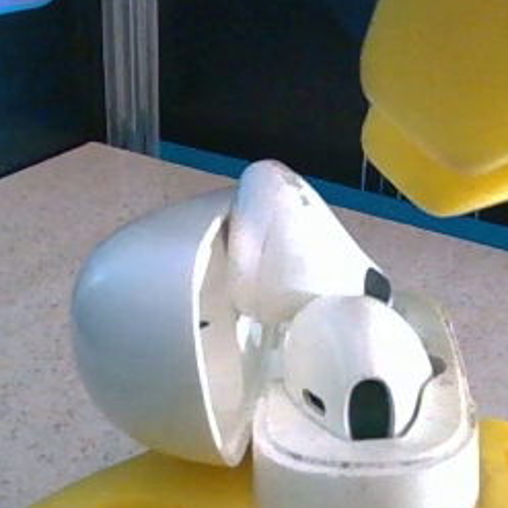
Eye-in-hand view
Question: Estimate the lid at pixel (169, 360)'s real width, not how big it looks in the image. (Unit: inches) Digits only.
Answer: 0.6

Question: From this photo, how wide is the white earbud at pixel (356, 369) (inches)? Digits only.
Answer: 0.5

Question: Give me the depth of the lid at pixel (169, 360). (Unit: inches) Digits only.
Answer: 2.5

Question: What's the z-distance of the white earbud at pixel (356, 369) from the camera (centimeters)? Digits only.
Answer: 6.7

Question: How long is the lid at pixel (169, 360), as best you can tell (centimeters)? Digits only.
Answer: 2.2

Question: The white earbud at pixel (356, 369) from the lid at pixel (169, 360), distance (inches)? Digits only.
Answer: 0.6

